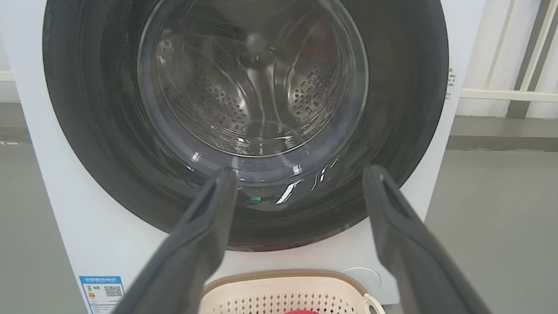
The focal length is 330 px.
Q: From the camera, how far is the basket at pixel (286, 298)?
[1] 27.2 centimeters
[2] 57.4 centimeters
[3] 121.3 centimeters
[4] 256.3 centimeters
A: 2
Q: Which is farther out, the surface at (478, 57) or the surface at (36, 16)?
[1] the surface at (478, 57)
[2] the surface at (36, 16)
A: 1
Q: What depth does the camera see the surface at (277, 186) at?
[1] 49.7 centimeters
[2] 85.1 centimeters
[3] 29.0 centimeters
A: 1
Q: how far away is the surface at (340, 24) from the camera in this shot
[1] 28.4 centimeters
[2] 41.0 centimeters
A: 2
